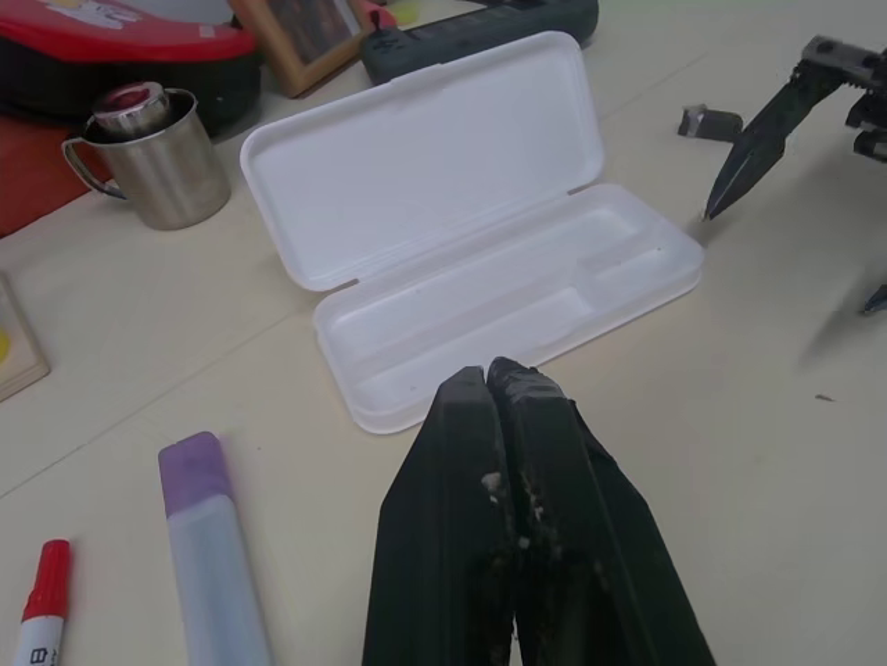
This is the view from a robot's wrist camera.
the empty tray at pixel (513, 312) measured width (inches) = 7.8
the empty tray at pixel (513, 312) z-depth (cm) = 30.1
